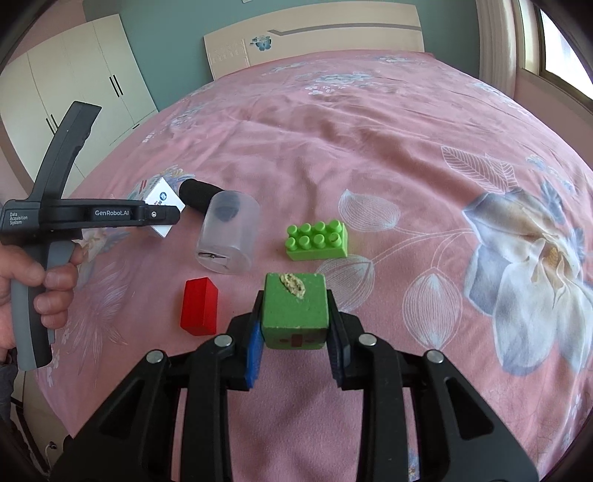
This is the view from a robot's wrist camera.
How wide does the hand have to open to take the green wooden cube? Measure in centimeters. Just the number.
Answer:
2.9
Range to the red block? Measure in centimeters. Just the number.
Answer:
14.6
How far away does the green wooden cube sit from the point where this was shot? Measure in centimeters. Just the number.
Answer:
9.6
Determine whether the pink flowered bedspread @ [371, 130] or the green toy brick is closer to the camera.
Answer:
green toy brick
